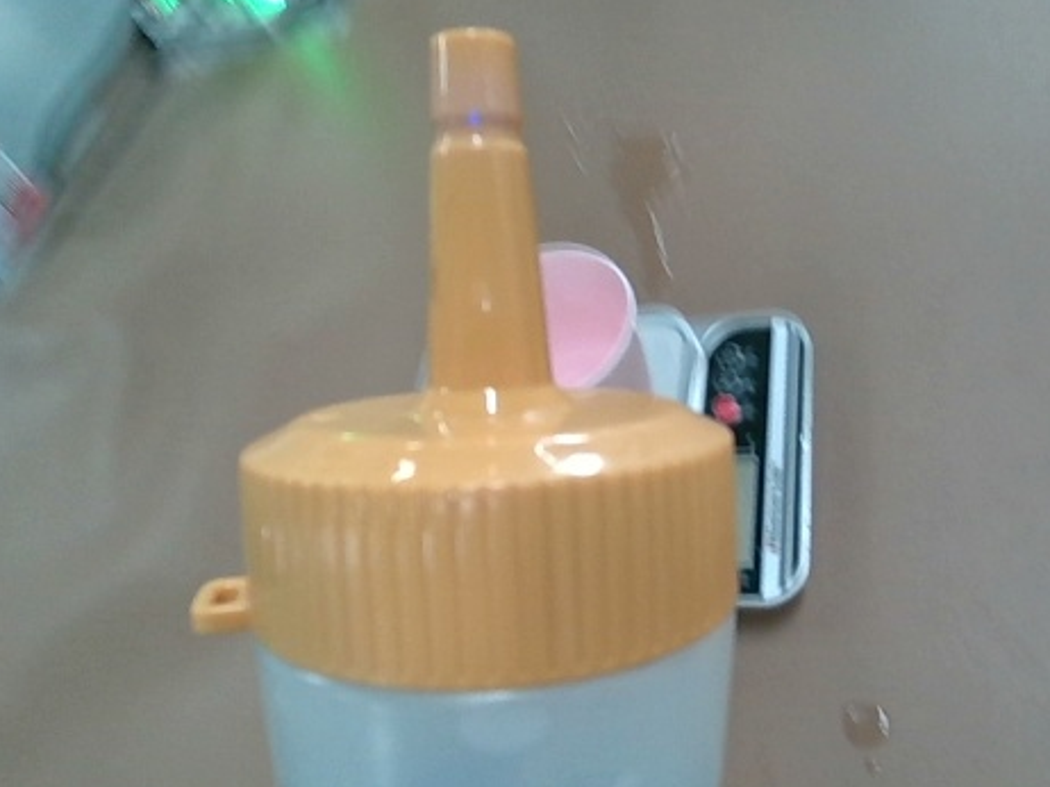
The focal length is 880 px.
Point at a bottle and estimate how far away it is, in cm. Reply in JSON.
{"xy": [487, 592], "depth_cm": 6.4}
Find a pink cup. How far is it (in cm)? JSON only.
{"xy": [596, 349], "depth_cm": 33.1}
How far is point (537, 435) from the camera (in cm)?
7.0
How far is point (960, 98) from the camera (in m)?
0.485
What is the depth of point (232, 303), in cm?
60.8
